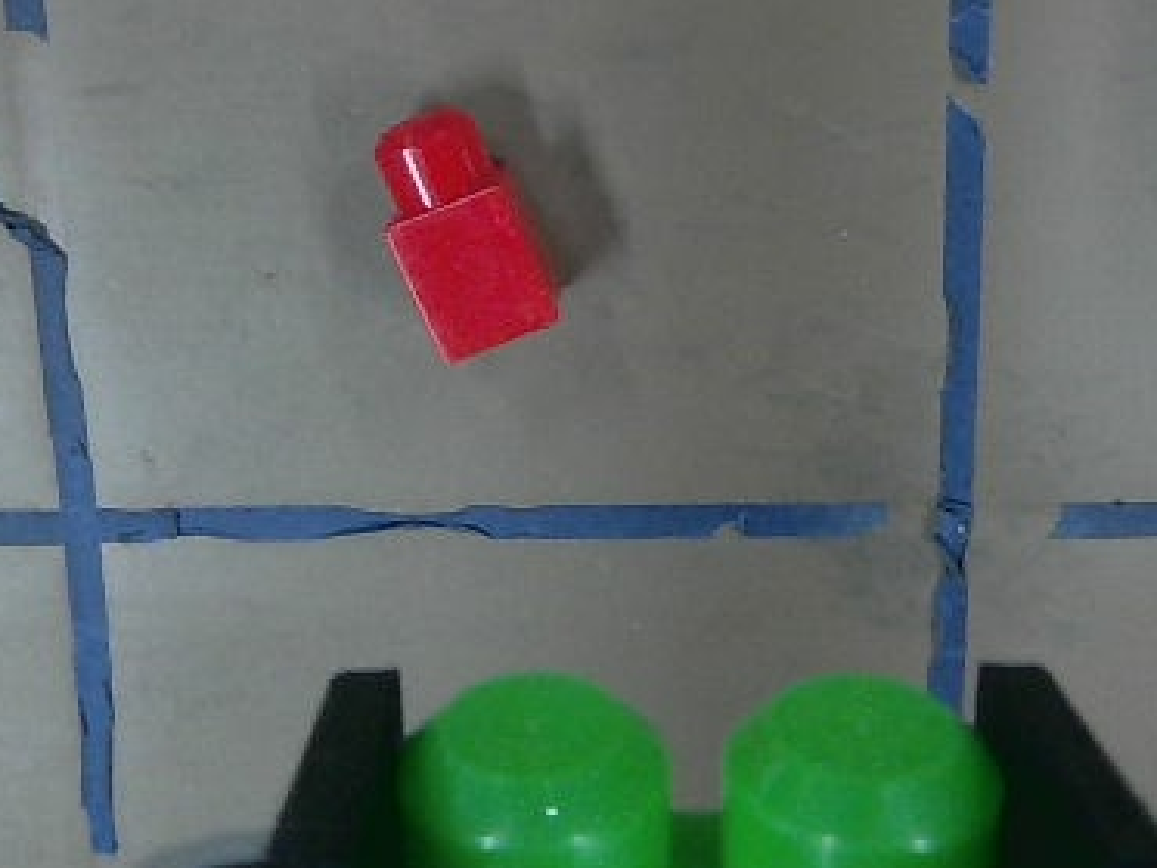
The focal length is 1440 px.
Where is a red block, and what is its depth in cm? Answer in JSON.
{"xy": [460, 237], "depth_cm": 34.3}
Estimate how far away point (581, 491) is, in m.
0.390
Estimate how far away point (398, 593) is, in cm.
39.8
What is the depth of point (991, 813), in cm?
13.1
